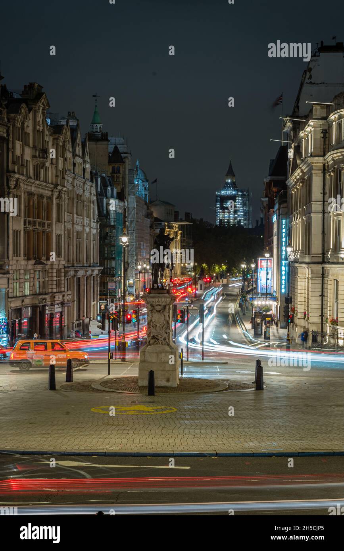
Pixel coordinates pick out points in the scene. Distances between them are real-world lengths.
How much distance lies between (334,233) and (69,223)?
27389mm

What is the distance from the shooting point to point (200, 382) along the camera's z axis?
26.1 meters

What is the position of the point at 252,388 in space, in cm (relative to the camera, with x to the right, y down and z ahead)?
(304, 430, 2455)

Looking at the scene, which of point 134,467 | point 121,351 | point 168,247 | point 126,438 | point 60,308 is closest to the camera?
point 134,467

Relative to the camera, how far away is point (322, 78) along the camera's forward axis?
5931cm

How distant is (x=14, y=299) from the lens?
4734 centimetres

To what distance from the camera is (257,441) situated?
14781mm

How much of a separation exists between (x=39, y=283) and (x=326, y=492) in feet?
150

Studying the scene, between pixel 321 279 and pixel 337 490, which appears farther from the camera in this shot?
pixel 321 279

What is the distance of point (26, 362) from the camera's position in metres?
33.6

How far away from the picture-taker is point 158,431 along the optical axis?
1576 cm

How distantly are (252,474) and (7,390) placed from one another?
1393 cm

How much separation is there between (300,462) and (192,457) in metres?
2.23

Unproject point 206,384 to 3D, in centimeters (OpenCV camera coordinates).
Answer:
(137, 428, 2542)

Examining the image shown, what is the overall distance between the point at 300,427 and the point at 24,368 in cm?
2022

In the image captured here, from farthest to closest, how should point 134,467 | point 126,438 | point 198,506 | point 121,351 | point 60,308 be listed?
point 60,308
point 121,351
point 126,438
point 134,467
point 198,506

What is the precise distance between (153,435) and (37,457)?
300cm

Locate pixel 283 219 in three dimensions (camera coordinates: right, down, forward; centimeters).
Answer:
(1299, -654, 7538)

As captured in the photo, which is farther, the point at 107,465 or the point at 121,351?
the point at 121,351

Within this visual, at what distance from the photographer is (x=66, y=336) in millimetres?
59688

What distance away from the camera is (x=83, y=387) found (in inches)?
977

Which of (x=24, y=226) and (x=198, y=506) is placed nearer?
(x=198, y=506)

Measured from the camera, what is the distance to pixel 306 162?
5078 cm
